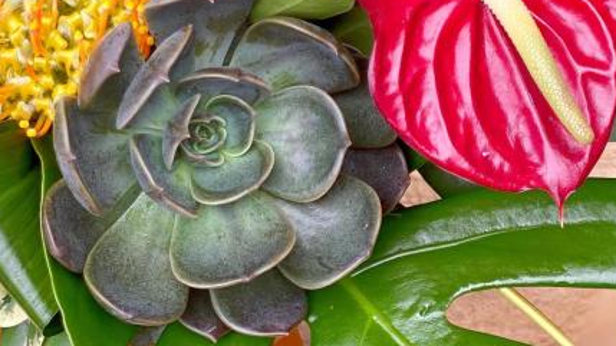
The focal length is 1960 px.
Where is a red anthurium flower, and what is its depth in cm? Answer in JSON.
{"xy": [497, 17], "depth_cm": 64.3}
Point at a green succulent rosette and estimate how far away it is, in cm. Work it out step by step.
Pixel: (218, 167)
Endpoints: (89, 284), (348, 49)
Span in the image = √((348 - 89)² + (284 - 49)²) = 350 px
True span ≈ 12.2 cm
Depth = focal length × true span / span in the image = 1960 × 12.2 / 350 = 68.3 cm
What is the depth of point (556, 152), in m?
0.637
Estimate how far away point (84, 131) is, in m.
0.676
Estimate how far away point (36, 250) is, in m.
0.687
